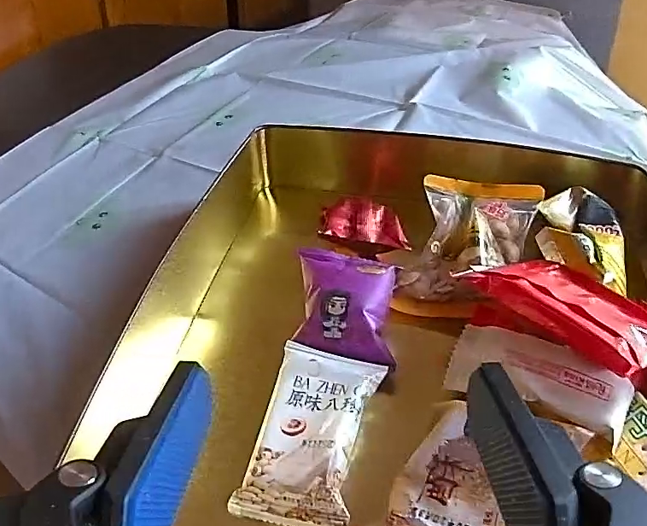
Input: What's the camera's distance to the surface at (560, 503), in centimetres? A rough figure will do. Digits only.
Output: 7
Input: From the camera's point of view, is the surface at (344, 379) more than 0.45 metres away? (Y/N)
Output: N
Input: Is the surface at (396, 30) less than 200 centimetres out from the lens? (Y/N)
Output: Y
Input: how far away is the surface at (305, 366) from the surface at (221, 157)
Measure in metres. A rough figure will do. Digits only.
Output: 0.24
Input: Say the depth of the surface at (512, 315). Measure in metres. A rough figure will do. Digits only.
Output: 0.24
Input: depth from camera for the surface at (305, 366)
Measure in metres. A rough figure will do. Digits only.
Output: 0.24
